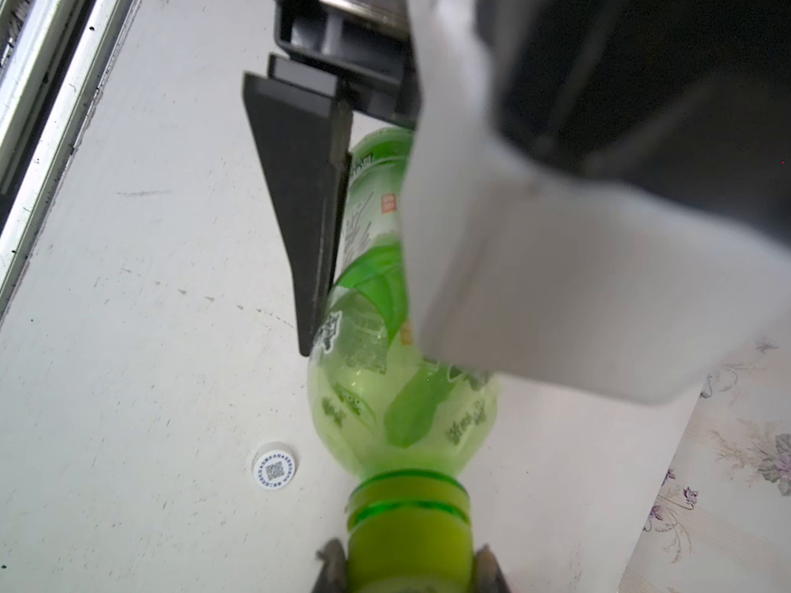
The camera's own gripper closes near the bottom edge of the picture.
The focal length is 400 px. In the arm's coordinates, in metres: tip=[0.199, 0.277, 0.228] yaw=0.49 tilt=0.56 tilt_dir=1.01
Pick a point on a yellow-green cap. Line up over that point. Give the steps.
Yellow-green cap: pixel (408, 571)
Going straight down, the gripper lands at: (411, 572)
Offset right in the picture ≈ -0.006 m
Offset up in the picture ≈ 0.009 m
Picture right, in the arm's axes = (cos(yaw), sin(yaw)) = (cos(0.49), sin(0.49)) = (0.882, 0.471)
Picture up, in the arm's axes = (-sin(yaw), cos(yaw)) = (-0.471, 0.882)
Move = offset right · picture right + offset up · picture up = -0.006 · (0.882, 0.471) + 0.009 · (-0.471, 0.882) = (-0.010, 0.005) m
Goal = tip + move = (0.199, 0.277) + (-0.010, 0.005) = (0.189, 0.282) m
Distance to move = √((-0.010)² + 0.005²) = 0.011 m
Lined up to begin with (within 0.02 m)? 0.011 < 0.02, so yes
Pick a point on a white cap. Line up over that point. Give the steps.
White cap: pixel (274, 470)
Going straight down, the gripper lands at: (411, 572)
Offset right in the picture ≈ 0.004 m
Offset up in the picture ≈ -0.080 m, ignoring height (the point only appears above the landing spot because of the viewpoint)
Picture right, in the arm's axes = (cos(yaw), sin(yaw)) = (cos(0.49), sin(0.49)) = (0.882, 0.471)
Picture up, in the arm's axes = (-sin(yaw), cos(yaw)) = (-0.471, 0.882)
Move = offset right · picture right + offset up · picture up = 0.004 · (0.882, 0.471) + (-0.080) · (-0.471, 0.882) = (0.041, -0.069) m
Goal = tip + move = (0.199, 0.277) + (0.041, -0.069) = (0.240, 0.208) m
Distance to move = √(0.041² + (-0.069)²) = 0.080 m
Lined up to begin with (within 0.02 m)? 0.080 ≥ 0.02, so no
